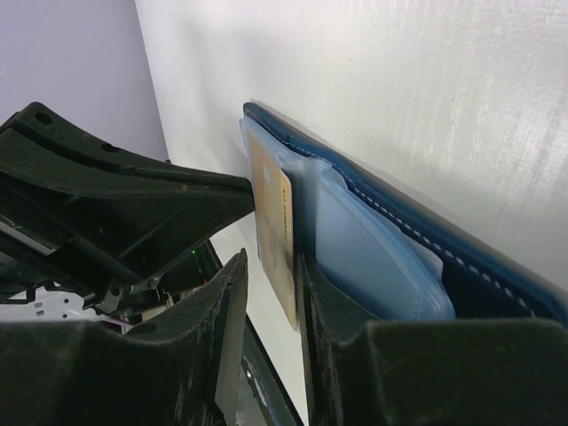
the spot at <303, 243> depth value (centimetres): 14.0
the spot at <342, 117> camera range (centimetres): 11.0
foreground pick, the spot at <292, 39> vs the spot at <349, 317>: spot at <349, 317>
